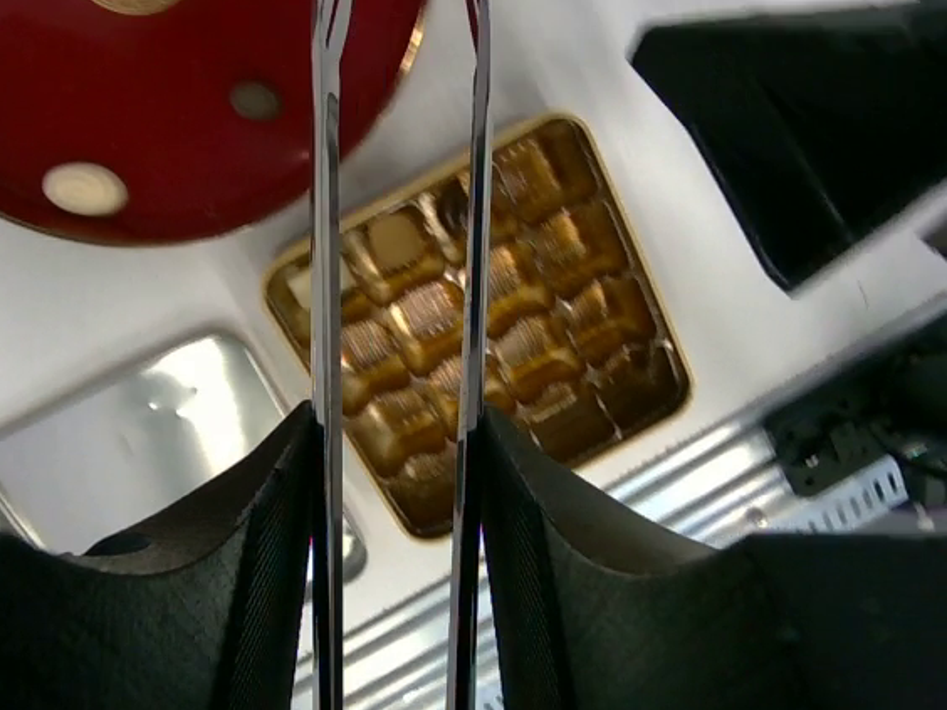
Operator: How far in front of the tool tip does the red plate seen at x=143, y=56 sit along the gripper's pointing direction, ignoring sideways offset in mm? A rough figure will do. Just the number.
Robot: 246
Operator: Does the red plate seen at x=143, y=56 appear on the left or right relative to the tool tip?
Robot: left
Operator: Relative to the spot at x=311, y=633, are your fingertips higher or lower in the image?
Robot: higher
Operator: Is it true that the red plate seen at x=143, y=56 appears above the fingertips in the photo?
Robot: yes
